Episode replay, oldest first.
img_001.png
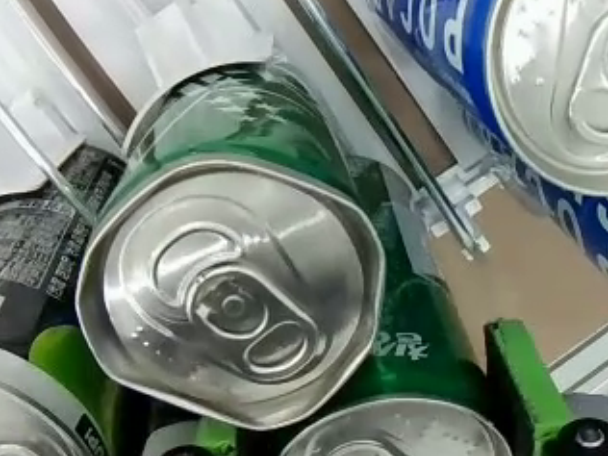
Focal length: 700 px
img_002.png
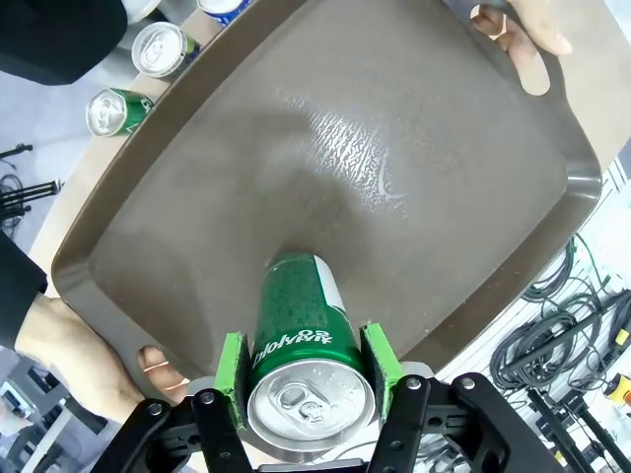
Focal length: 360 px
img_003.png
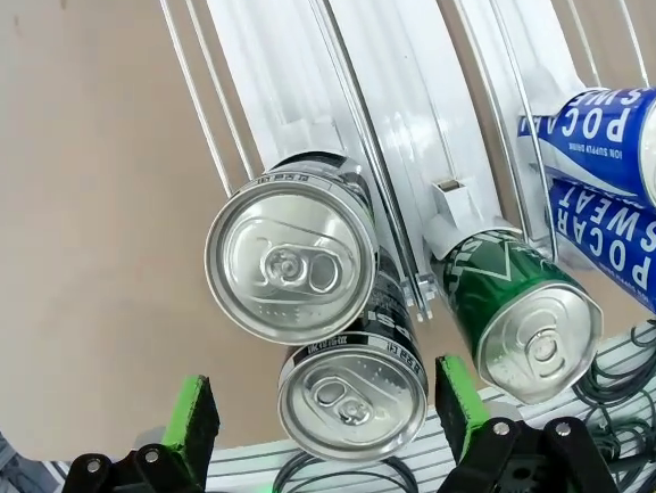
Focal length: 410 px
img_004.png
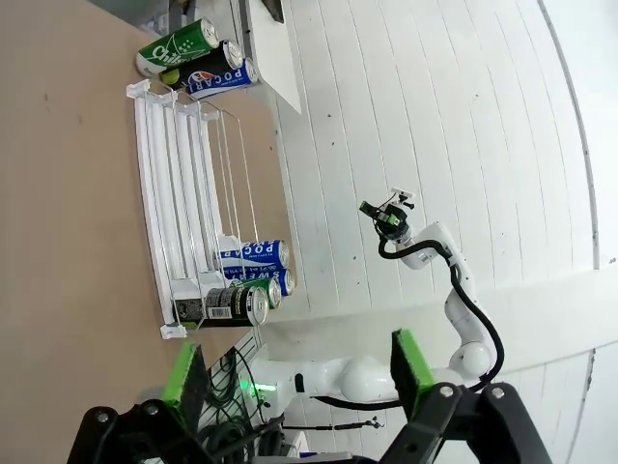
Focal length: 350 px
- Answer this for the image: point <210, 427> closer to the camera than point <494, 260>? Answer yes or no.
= yes
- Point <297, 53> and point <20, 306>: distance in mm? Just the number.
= 2118
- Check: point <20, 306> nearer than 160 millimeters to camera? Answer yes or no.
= no
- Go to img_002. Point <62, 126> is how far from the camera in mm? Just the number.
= 1225
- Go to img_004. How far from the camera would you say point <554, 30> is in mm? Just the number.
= 1594
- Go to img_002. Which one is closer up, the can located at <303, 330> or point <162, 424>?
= point <162, 424>
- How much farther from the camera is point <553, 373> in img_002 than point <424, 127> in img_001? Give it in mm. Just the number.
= 450
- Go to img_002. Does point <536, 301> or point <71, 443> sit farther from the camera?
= point <71, 443>
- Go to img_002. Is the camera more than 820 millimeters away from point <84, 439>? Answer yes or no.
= yes
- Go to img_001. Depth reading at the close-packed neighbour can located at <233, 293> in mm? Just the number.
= 110
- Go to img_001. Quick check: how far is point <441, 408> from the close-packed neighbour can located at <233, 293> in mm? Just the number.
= 43
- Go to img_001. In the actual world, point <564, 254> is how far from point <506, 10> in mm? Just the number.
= 201
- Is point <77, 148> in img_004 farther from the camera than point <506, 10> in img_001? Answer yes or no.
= yes
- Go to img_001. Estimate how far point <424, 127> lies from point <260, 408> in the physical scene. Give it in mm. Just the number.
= 160
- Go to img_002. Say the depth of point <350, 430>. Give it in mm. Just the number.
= 125
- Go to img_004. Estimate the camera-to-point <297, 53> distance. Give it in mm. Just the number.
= 1988
